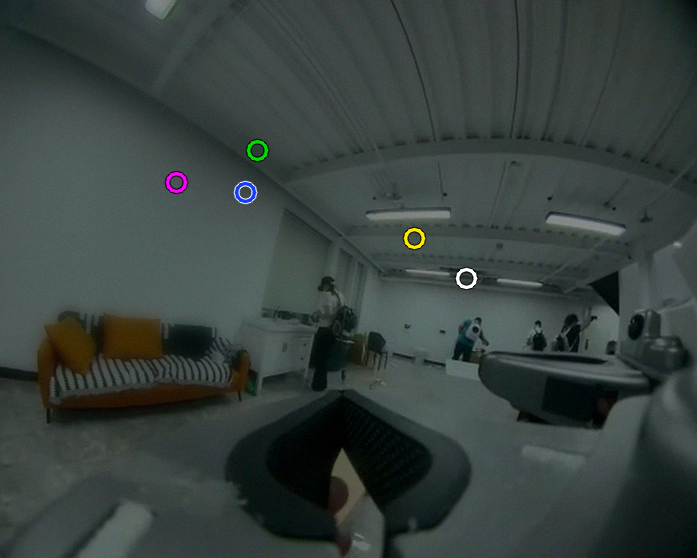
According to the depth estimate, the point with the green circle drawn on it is 2.08 m from the camera.
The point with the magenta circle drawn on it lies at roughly 1.50 m from the camera.
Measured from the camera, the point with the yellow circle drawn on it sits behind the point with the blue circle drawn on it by 1.39 m.
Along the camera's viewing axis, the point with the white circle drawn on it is 4.92 m out.
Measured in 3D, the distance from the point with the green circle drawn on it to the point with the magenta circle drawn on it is 1.02 m.
